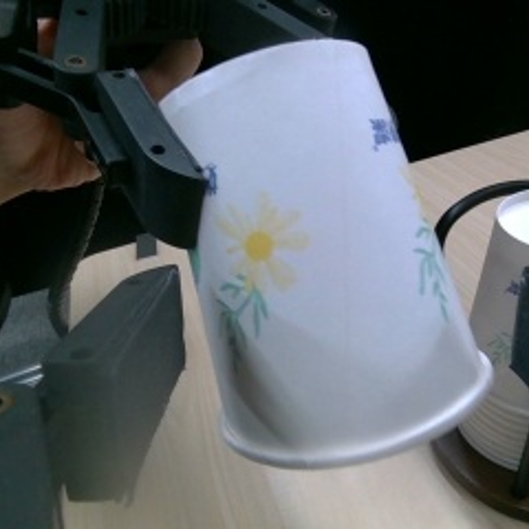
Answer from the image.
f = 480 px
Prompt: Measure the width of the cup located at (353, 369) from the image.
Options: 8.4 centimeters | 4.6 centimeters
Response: 4.6 centimeters

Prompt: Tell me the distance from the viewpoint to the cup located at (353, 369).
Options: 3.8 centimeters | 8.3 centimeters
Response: 8.3 centimeters

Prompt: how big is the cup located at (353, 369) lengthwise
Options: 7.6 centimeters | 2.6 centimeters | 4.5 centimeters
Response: 7.6 centimeters

